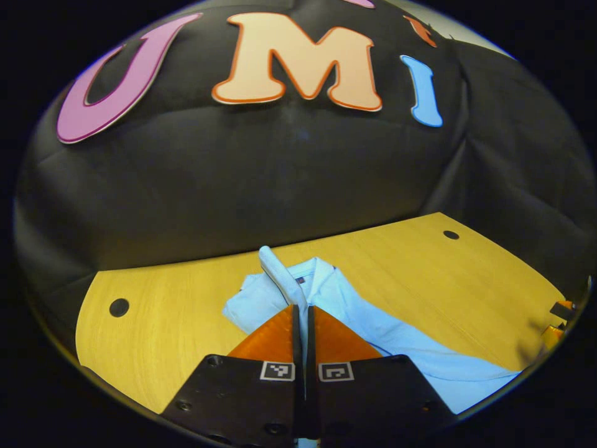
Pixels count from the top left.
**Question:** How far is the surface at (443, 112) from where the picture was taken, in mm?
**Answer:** 401

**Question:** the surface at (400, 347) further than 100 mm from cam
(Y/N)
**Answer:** Y.

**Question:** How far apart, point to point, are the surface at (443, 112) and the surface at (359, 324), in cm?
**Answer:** 69.1

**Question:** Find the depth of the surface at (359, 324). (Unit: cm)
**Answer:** 23.6

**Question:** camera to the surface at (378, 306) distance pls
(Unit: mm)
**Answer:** 261

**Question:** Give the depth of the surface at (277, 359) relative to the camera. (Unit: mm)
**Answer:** 70

